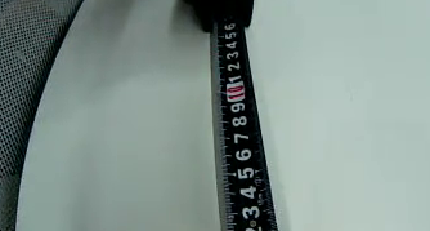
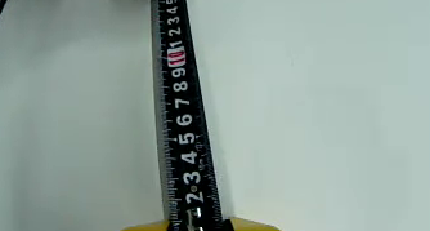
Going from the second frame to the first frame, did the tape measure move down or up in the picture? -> Down.
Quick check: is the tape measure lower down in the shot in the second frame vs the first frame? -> No.
